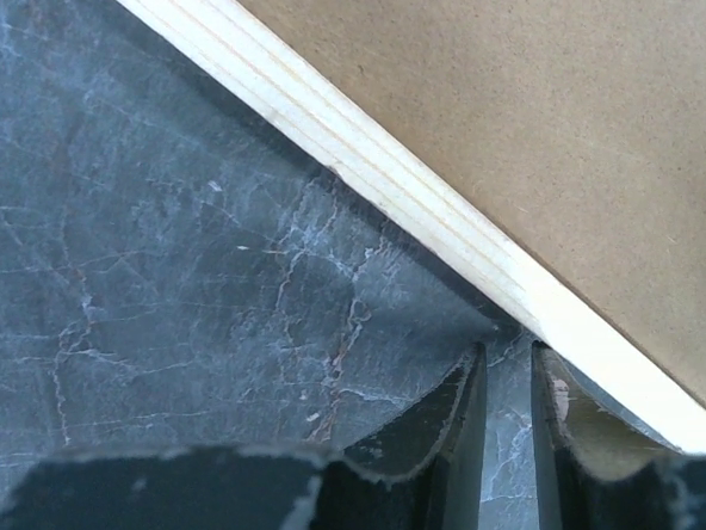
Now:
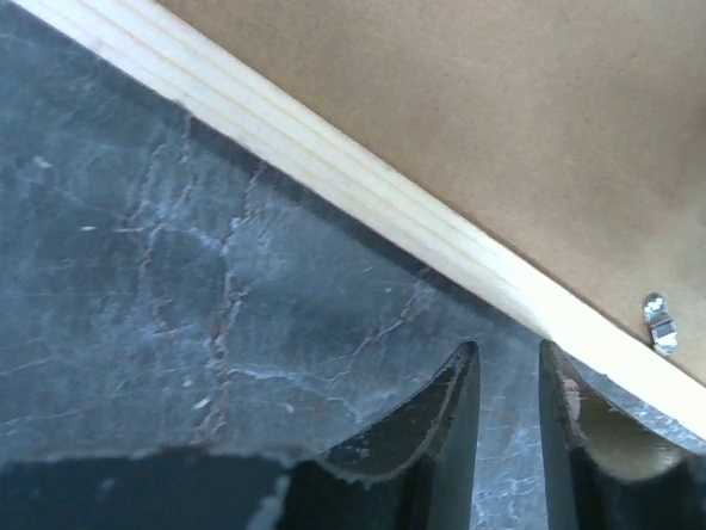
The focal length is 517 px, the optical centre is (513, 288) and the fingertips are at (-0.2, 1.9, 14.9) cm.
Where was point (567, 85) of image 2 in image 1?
[678, 169]
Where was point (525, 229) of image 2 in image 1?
[619, 300]
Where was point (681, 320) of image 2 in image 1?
out of view
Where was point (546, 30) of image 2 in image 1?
[665, 117]
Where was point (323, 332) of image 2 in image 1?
[431, 362]
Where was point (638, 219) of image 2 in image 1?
out of view
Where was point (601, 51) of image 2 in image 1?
out of view
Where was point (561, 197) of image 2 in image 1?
[657, 273]
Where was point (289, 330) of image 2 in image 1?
[400, 356]
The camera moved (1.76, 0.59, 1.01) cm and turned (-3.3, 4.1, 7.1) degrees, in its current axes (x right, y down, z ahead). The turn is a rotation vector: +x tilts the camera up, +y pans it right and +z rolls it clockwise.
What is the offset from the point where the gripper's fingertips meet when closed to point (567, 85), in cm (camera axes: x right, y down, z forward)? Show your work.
Same point in image 1: (678, 169)
Lens distortion: small
Without the rotation = (678, 169) rotated by (3.3, -4.1, -7.1) degrees = (623, 123)
Shift in x = 623 - 567 = 56 px
Pixels from centre = 623 - 513 = 110 px
Depth = (focal length * move right - pixels from centre * move ahead) / shift = (517 * 1.76 - 110 * 1.01) / 56 = (909.92 - 111.1) / 56 = 798.82 / 56 = 14.3 cm
Right of the camera = (x - centre x) * depth / focal length = (567 - 513) * 14.3 / 517 = 1.5 cm
Down from the camera = (y - centre y) * depth / focal length = (85 - 288) * 14.3 / 517 = -5.6 cm
Offset = (right, down, depth) - fingertips = (1.5, -5.6, 14.3) - (-0.2, 1.9, 14.9) = (1.7, -7.5, -0.6) cm
Between the fingers? no
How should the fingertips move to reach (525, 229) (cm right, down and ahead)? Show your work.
Same point in image 1: (619, 300)
Lens distortion: small
Without the rotation = (619, 300) rotated by (3.3, -4.1, -7.1) degrees = (580, 260)
Shift in x = 580 - 525 = 55 px
Pixels from centre = 580 - 513 = 67 px
Depth = (focal length * move right - pixels from centre * move ahead) / shift = (517 * 1.76 - 67 * 1.01) / 55 = (909.92 - 67.67) / 55 = 842.25 / 55 = 15.3 cm
Right of the camera = (x - centre x) * depth / focal length = (525 - 513) * 15.3 / 517 = 0.4 cm
Down from the camera = (y - centre y) * depth / focal length = (229 - 288) * 15.3 / 517 = -1.7 cm
Offset = (right, down, depth) - fingertips = (0.4, -1.7, 15.3) - (-0.2, 1.9, 14.9) = (0.6, -3.6, 0.4) cm
Between the fingers? no
